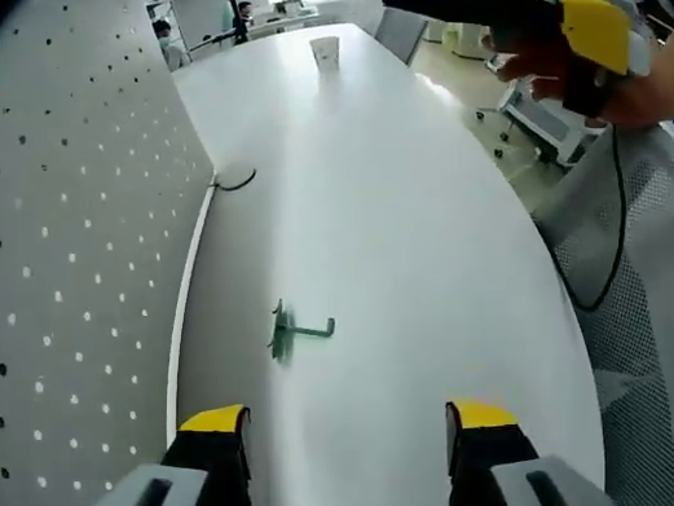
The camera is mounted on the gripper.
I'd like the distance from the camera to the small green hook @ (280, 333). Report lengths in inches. 7.4 inches
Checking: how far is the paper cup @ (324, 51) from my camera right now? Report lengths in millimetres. 519 millimetres
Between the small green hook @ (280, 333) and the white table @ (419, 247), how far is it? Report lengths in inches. 5.3 inches
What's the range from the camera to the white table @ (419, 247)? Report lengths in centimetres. 23.0 centimetres
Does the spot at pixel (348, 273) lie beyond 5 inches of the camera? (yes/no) yes
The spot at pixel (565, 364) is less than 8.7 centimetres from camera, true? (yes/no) no
